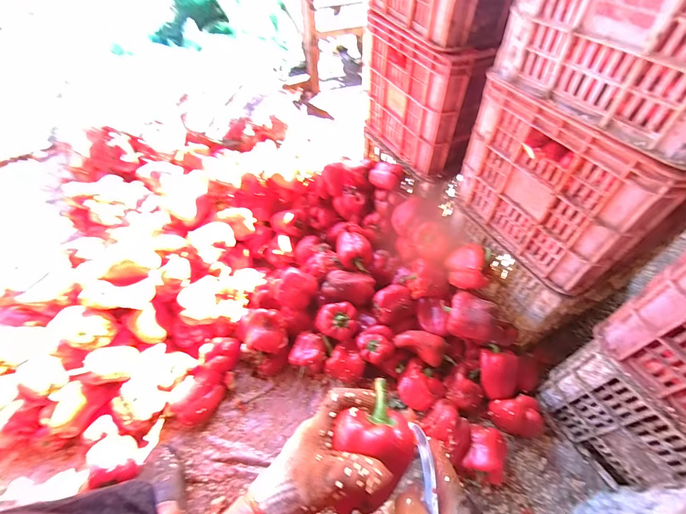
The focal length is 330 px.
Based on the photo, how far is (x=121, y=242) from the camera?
0.961 m

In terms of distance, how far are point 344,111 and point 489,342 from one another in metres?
1.317

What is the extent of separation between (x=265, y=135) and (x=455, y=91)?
90.3cm

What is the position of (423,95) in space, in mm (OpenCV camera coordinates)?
(178, -356, 725)

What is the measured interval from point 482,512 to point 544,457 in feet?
0.616

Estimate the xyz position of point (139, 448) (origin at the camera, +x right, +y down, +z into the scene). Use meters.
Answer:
(-0.459, 0.432, 0.741)

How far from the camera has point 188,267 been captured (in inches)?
33.38

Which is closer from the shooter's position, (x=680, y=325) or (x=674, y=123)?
(x=674, y=123)

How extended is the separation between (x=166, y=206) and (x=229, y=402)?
659 millimetres

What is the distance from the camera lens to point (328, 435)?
33.1 centimetres

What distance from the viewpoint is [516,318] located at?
0.796 metres

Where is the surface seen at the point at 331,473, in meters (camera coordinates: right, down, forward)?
(-0.011, 0.200, 0.303)

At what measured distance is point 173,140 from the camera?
1.319 metres

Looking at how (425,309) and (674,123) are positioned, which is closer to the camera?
(674,123)

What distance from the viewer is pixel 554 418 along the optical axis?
738 millimetres

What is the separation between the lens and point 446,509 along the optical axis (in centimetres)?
27.7

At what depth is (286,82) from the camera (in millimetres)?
1649

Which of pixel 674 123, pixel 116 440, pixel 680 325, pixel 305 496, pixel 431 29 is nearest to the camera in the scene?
pixel 305 496

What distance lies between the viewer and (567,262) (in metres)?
0.598

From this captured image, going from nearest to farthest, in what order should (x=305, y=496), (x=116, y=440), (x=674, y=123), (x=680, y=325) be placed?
(x=305, y=496), (x=674, y=123), (x=680, y=325), (x=116, y=440)

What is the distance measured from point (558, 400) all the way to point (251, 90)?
1539 millimetres

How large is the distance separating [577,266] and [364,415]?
48.6 cm

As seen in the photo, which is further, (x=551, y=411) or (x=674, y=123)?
(x=551, y=411)
